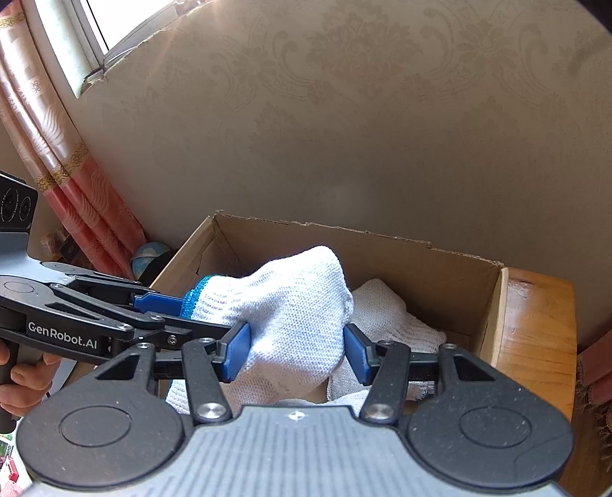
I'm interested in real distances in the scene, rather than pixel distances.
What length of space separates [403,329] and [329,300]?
0.122 metres

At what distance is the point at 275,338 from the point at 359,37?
1.257 ft

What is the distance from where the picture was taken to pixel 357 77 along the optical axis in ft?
1.110

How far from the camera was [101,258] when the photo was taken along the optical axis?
0.958 meters

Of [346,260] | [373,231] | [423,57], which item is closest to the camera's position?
[346,260]

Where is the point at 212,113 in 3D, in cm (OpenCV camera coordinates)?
(-16.5, -29.6, 49.2)

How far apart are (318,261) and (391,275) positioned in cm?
11.7

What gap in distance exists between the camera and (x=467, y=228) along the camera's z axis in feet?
1.478

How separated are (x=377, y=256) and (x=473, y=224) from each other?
1.096ft

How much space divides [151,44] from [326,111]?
390 mm

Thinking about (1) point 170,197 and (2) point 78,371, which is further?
(2) point 78,371

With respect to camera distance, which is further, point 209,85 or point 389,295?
point 209,85

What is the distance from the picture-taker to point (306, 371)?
12.6 cm

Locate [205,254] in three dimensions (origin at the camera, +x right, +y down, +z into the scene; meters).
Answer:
(-0.102, -0.010, 0.310)

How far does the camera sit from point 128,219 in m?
1.028

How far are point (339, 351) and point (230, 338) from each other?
0.173 ft

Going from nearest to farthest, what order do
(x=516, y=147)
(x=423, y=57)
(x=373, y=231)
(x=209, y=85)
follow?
(x=423, y=57)
(x=516, y=147)
(x=209, y=85)
(x=373, y=231)

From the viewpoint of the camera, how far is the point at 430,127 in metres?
0.349

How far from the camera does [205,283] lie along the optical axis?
0.188 m

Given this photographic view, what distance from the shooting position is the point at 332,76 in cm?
35.2

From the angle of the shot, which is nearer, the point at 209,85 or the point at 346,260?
the point at 346,260

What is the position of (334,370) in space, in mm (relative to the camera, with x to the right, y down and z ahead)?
(18, 52, 130)

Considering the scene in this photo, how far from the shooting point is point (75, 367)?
3.578 feet
